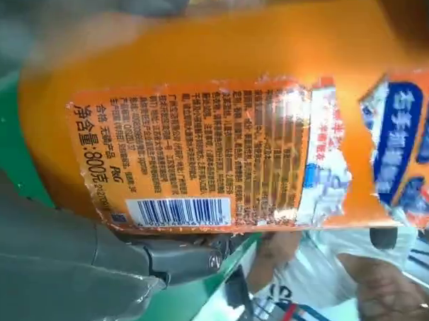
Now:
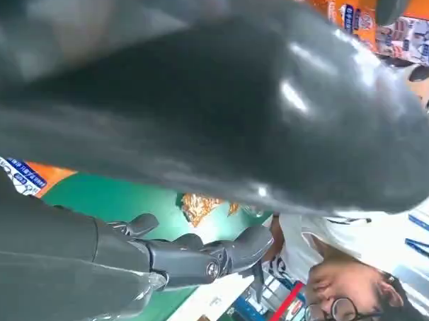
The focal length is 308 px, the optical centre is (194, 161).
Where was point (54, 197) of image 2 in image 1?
hidden
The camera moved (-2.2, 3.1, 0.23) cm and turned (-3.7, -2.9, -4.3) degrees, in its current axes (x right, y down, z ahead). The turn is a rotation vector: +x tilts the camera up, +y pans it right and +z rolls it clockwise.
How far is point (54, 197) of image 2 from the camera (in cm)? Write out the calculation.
In image 1: hidden, so can't triangulate
Estimated depth ≈ 32.7 cm
